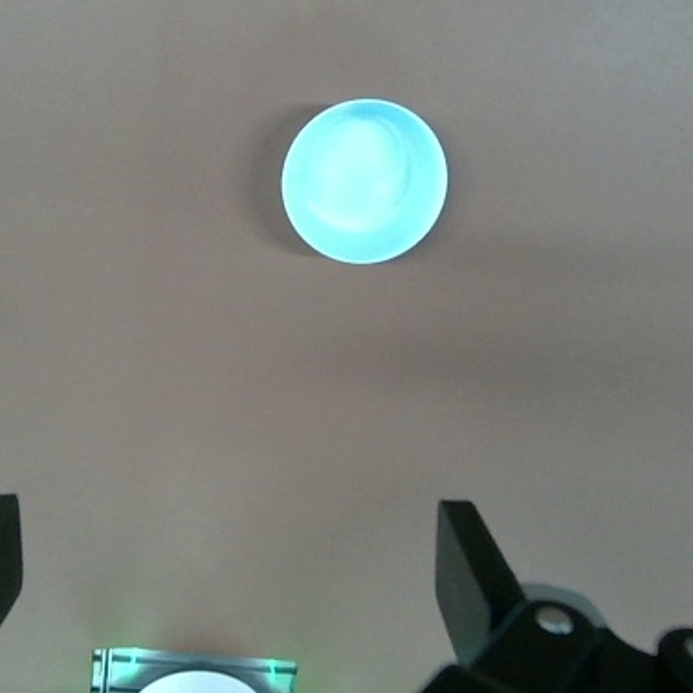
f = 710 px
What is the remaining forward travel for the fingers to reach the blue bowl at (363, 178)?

399 millimeters

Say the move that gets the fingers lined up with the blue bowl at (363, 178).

right 79 millimeters / up 75 millimeters

